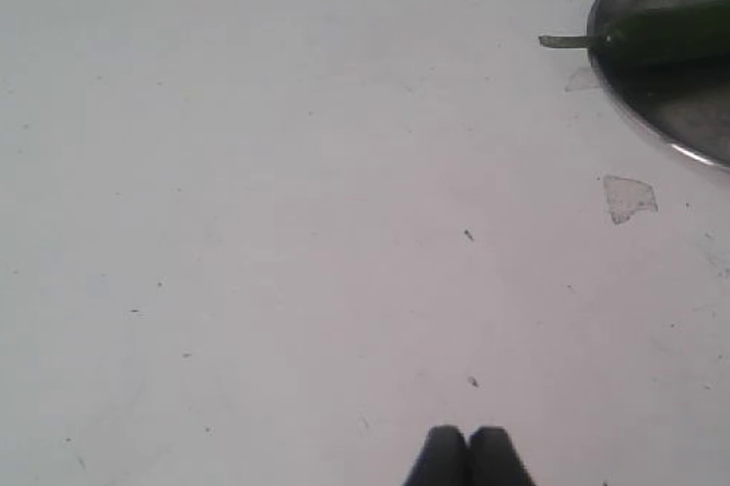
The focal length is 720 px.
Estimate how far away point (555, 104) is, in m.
0.358
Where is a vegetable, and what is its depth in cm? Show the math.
Position in the image: (717, 24)
Endpoints: (692, 3), (702, 59)
Size in pixels = sqrt((702 - 692)^2 + (59 - 3)^2) = 57 px
Physical size: about 2.8 cm
Distance = focal length * physical size / size in pixels = 720 * 2.8 / 57 = 35.4 cm
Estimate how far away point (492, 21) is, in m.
0.422
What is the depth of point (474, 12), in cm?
43.2
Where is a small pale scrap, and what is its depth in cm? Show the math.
Position in the image: (631, 198)
Endpoints: (607, 201), (652, 191)
Size in pixels = sqrt((652 - 607)^2 + (201 - 191)^2) = 46 px
Physical size: about 2.0 cm
Distance = focal length * physical size / size in pixels = 720 * 2.0 / 46 = 31.3 cm
